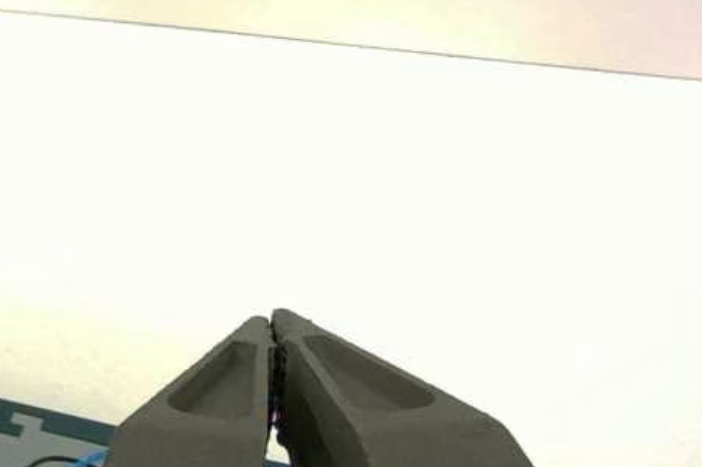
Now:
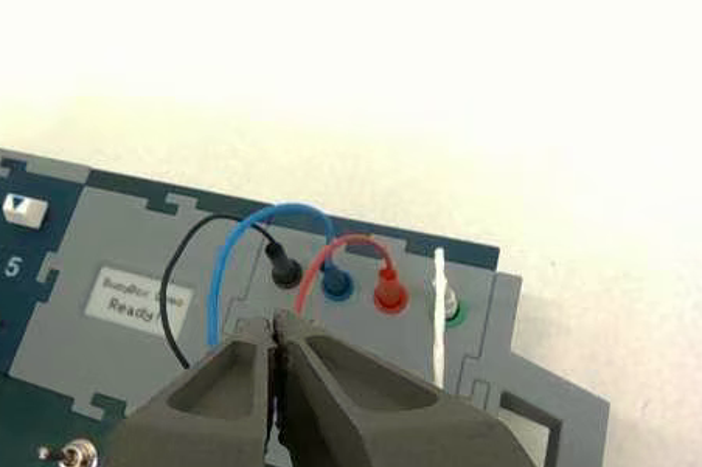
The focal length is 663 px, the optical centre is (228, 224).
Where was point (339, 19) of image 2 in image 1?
[199, 226]
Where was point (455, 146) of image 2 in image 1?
hidden
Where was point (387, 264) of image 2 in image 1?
out of view
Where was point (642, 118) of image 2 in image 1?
[463, 328]
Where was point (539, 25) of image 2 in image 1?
[374, 239]
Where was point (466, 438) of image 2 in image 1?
on the gripper
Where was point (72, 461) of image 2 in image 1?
out of view
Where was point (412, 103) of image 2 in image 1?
[264, 309]
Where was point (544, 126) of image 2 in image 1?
[381, 334]
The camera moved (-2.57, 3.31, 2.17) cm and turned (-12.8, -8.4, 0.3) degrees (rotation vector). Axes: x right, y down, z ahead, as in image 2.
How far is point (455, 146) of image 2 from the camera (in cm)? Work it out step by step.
Same point in image 1: hidden, so can't triangulate
Depth ≈ 38.0 cm
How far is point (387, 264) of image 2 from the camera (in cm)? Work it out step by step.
Same point in image 1: out of view, so can't triangulate
Depth ≈ 27.0 cm
